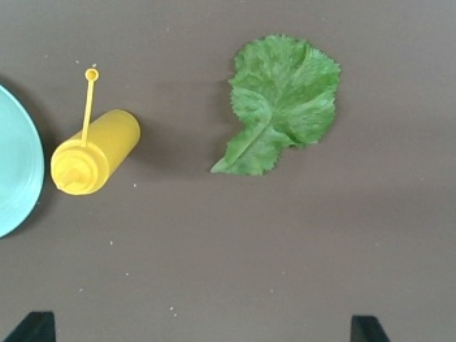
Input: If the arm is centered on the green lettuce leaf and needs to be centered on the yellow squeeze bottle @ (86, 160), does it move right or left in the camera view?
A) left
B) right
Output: A
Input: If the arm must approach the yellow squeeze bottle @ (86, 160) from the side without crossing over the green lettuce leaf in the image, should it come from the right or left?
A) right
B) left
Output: B
